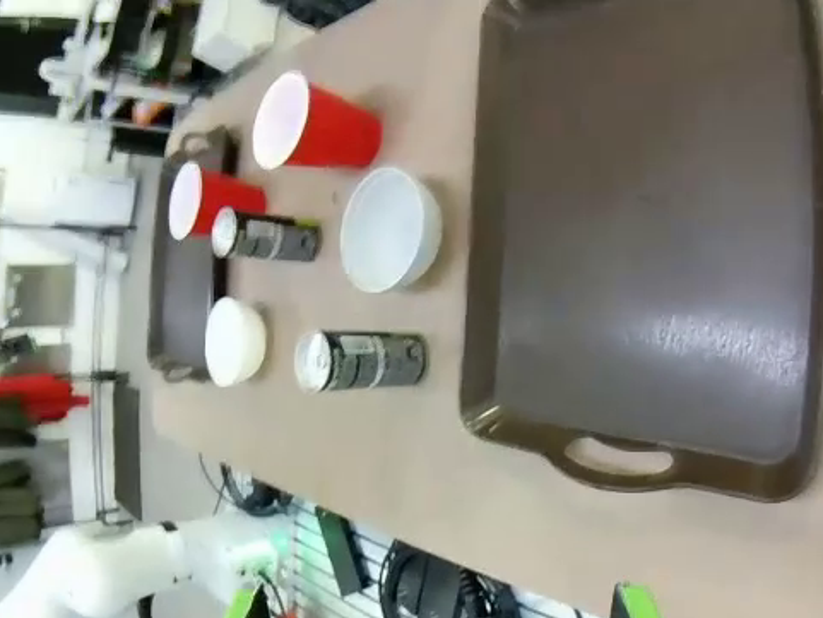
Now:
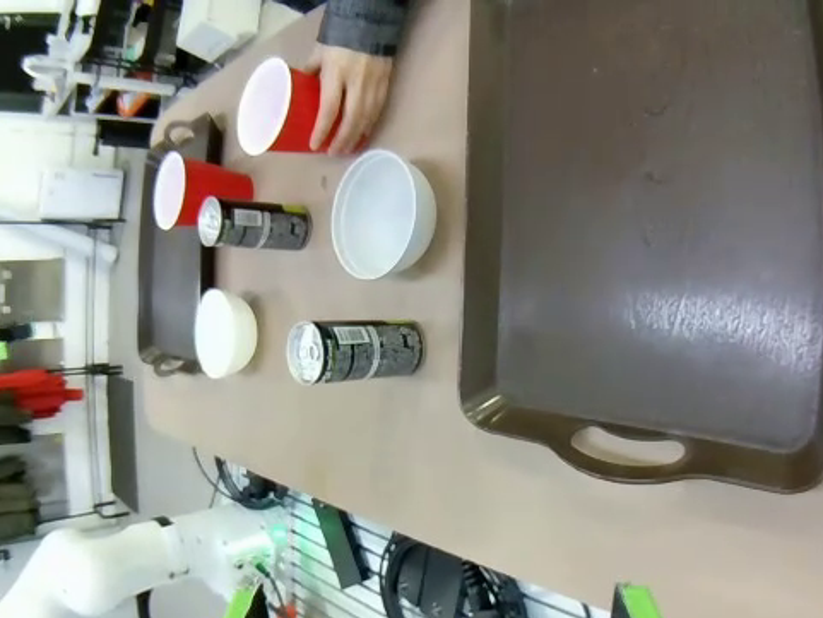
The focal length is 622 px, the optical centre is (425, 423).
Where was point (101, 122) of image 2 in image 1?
[116, 129]
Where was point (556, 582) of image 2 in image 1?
[551, 588]
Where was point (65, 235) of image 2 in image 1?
[77, 241]
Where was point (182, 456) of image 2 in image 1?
[188, 463]
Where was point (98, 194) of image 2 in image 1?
[110, 201]
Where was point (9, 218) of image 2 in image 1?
[22, 222]
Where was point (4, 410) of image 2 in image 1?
[11, 413]
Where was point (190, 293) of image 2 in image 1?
[202, 302]
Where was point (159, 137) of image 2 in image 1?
[175, 147]
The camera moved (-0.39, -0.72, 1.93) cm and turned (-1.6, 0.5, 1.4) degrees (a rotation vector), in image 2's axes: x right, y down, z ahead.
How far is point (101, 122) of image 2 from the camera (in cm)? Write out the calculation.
Same point in image 1: (116, 129)
Lens distortion: too large to triangulate
Depth ~ 306.0 cm
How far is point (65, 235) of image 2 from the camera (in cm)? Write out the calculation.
Same point in image 1: (77, 241)
Lens distortion: too large to triangulate
Depth ~ 371.1 cm
